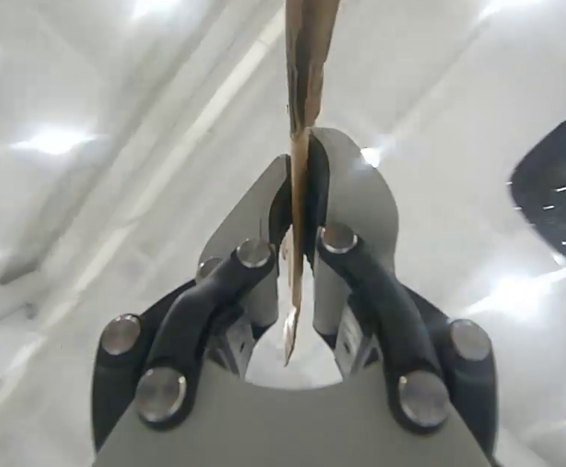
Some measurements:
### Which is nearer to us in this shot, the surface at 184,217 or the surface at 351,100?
surface at 351,100

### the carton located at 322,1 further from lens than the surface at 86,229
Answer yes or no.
No.

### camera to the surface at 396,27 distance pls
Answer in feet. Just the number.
11.3

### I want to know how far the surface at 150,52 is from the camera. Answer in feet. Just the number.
13.1

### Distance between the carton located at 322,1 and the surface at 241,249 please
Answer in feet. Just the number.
0.2

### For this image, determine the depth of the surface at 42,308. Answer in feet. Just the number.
19.3

